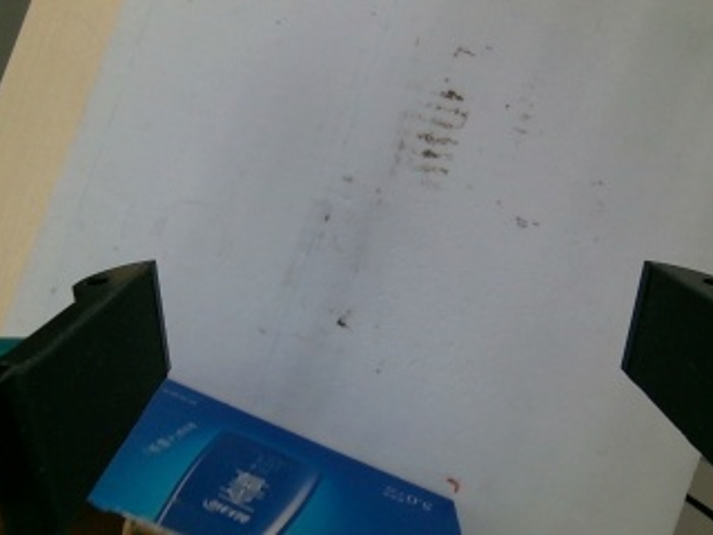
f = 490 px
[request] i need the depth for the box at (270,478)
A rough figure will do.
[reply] 263 mm
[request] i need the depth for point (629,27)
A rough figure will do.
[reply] 341 mm
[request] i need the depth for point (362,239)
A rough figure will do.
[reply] 348 mm
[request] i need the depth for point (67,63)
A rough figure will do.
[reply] 388 mm
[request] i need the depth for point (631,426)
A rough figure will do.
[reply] 327 mm
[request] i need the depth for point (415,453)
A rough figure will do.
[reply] 337 mm
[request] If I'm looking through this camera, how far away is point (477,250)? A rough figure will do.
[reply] 342 mm
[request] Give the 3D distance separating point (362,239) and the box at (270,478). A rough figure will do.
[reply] 168 mm
